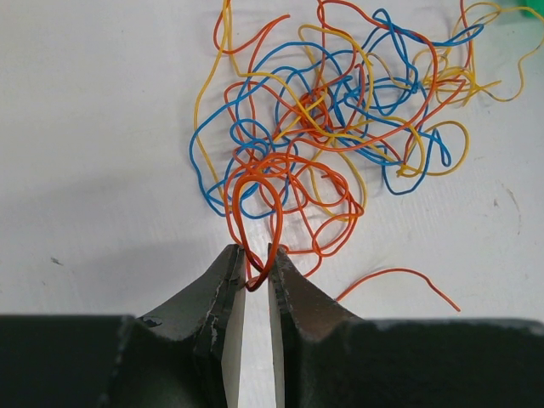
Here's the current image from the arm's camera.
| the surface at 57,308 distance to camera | 0.203 m |
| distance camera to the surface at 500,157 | 0.278 m |
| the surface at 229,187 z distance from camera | 0.229 m |
